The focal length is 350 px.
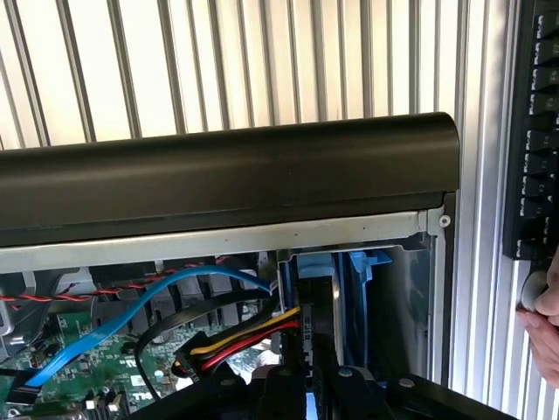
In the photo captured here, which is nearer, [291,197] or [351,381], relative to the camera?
[351,381]

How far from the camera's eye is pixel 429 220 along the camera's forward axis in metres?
0.140

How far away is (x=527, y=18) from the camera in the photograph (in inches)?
10.62

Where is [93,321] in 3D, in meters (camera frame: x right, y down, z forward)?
(-0.124, 0.072, 0.228)

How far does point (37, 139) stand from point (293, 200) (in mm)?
272

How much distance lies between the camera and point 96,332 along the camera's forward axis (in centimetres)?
18.0

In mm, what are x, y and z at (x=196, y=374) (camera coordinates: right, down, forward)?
(-32, 62, 132)

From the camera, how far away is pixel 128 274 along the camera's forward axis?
21.2 cm

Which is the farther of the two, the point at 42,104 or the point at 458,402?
the point at 42,104

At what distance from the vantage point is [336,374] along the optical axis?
10.3cm

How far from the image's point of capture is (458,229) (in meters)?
0.324

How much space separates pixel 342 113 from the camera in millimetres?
295

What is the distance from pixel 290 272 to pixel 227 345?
43mm

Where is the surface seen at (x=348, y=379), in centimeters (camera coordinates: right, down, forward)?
(2.0, 4.8, 9.9)

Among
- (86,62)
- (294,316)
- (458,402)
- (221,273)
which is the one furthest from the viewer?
(86,62)

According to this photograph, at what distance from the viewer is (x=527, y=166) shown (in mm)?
284

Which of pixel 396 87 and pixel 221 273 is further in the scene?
pixel 396 87

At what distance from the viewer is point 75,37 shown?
0.275m

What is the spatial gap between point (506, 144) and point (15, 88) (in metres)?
0.425

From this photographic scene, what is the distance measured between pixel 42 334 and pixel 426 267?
1.072ft

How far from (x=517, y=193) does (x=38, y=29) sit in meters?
0.422

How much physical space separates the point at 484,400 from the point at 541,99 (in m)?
0.313

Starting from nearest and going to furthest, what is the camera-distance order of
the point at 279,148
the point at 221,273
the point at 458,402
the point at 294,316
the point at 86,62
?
the point at 458,402 → the point at 279,148 → the point at 294,316 → the point at 221,273 → the point at 86,62
